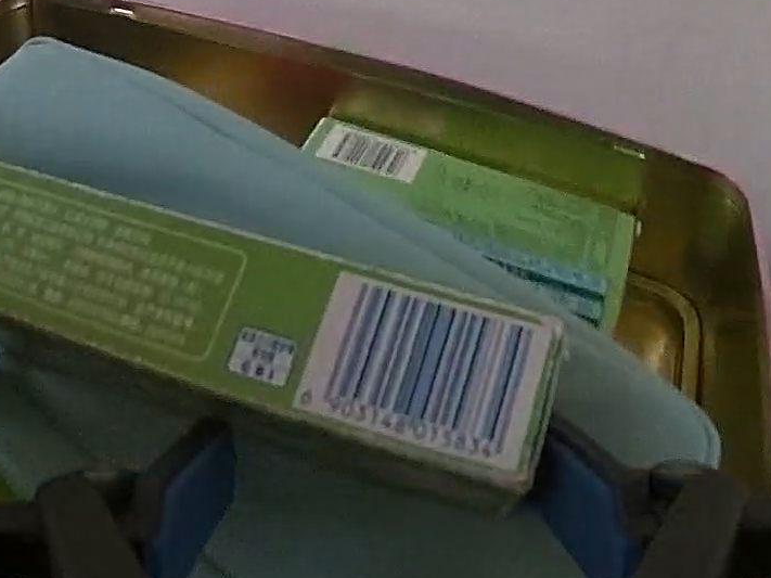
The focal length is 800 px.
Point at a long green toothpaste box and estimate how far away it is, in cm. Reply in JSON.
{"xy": [413, 400], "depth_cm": 11.0}
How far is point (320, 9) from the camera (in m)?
0.292
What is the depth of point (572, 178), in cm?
23.4
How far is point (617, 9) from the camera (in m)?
0.274
